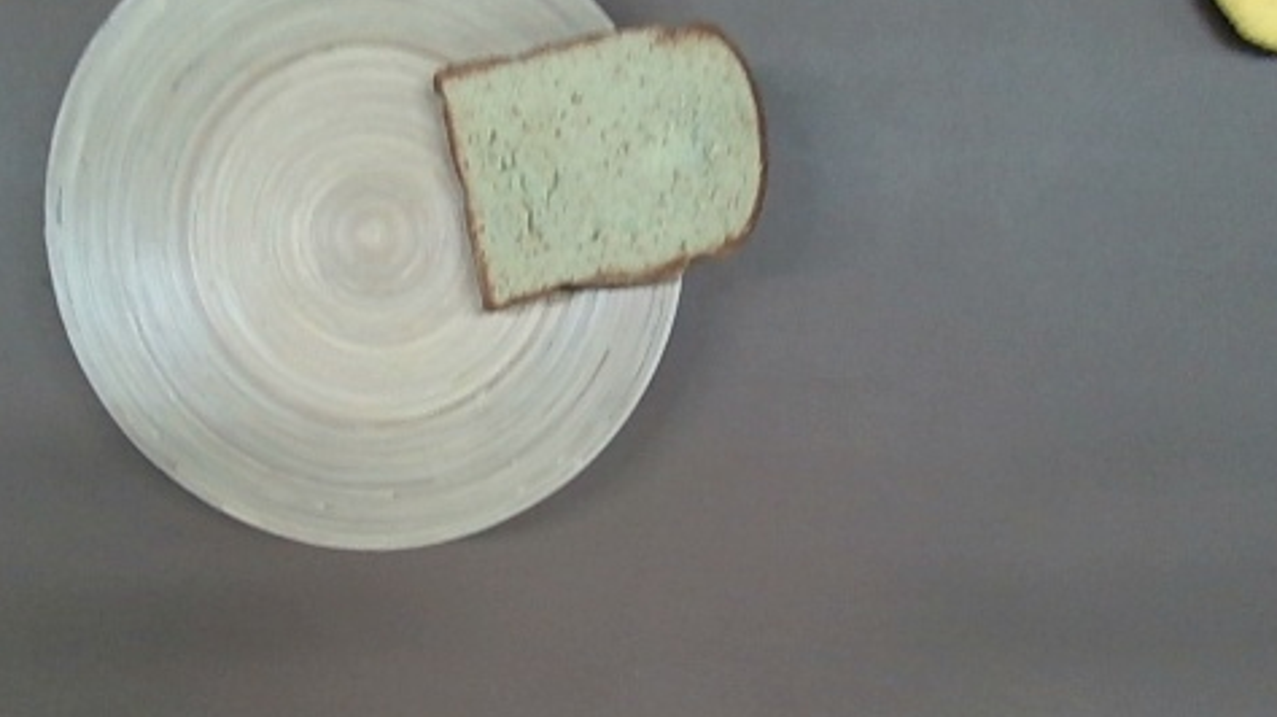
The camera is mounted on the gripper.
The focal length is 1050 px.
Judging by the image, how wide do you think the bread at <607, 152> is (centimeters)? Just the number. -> 14.0
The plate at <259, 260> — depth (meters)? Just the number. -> 0.519
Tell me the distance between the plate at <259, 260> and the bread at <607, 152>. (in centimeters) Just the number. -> 18.0
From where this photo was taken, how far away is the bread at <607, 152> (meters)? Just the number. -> 0.467
